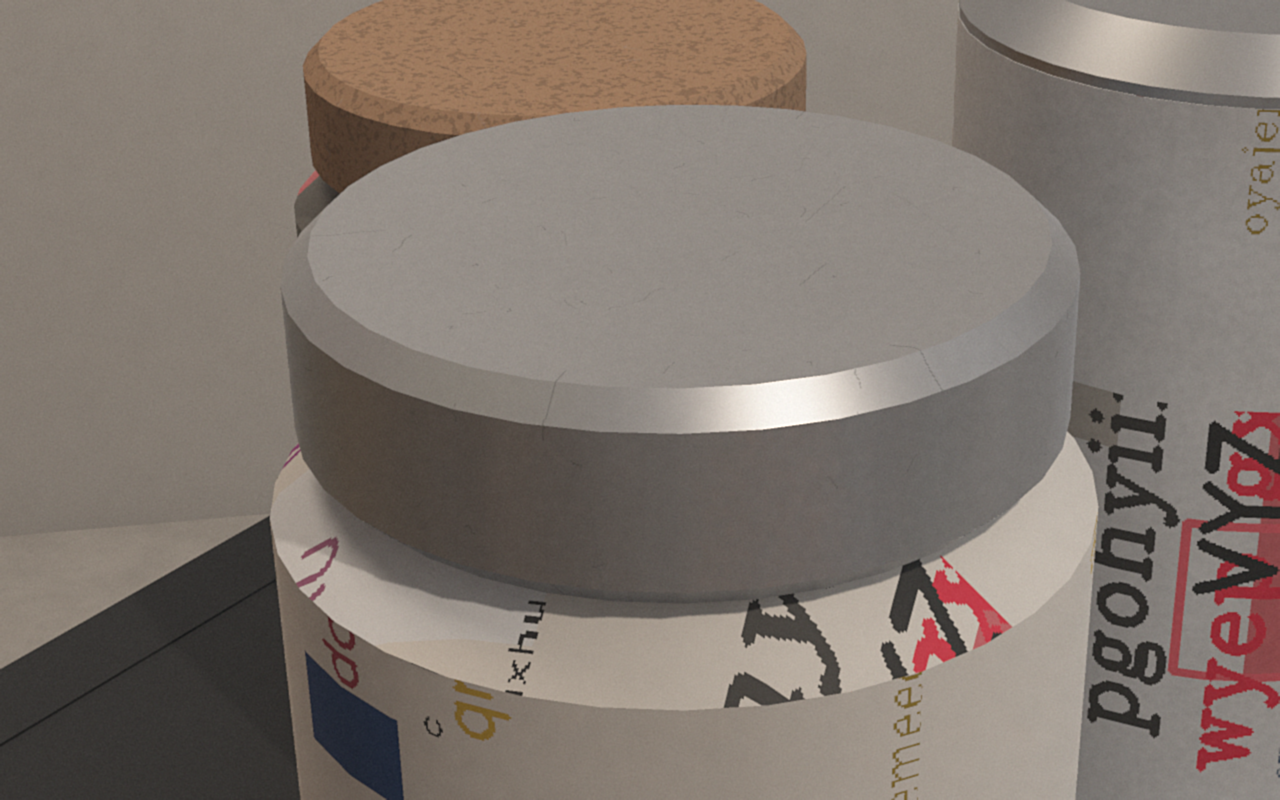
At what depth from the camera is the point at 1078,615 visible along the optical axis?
0.156 metres

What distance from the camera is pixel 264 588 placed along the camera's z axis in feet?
1.203

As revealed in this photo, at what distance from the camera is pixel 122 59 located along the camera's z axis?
2.451 meters

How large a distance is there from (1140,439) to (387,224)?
7.4cm

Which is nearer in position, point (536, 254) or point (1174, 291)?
point (536, 254)

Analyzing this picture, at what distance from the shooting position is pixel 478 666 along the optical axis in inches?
5.60

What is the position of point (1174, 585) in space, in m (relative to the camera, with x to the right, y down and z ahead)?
(0.048, 0.017, 0.201)

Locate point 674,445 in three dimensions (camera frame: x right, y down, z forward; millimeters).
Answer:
(2, 3, 133)

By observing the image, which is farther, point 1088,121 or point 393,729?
point 1088,121

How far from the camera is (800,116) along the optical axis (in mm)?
177

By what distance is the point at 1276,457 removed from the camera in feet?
0.635

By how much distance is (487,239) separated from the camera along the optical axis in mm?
155

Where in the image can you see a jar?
(684, 469)

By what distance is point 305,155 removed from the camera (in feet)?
8.294

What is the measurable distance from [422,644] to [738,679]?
2.1 centimetres

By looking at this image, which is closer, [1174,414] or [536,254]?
[536,254]

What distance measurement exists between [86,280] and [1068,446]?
2486mm
